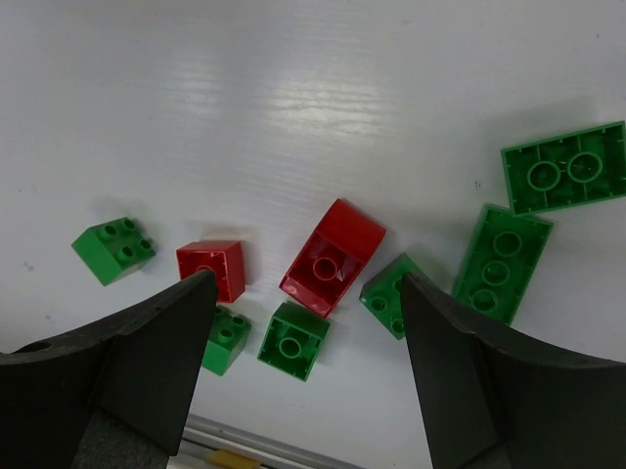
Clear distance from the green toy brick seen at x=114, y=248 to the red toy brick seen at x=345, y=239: 0.088 metres
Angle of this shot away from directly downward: 21°
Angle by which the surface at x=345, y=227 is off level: 44°
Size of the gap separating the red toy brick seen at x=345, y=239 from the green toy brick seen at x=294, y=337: 0.010 metres
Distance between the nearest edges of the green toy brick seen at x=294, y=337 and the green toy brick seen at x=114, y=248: 0.086 metres
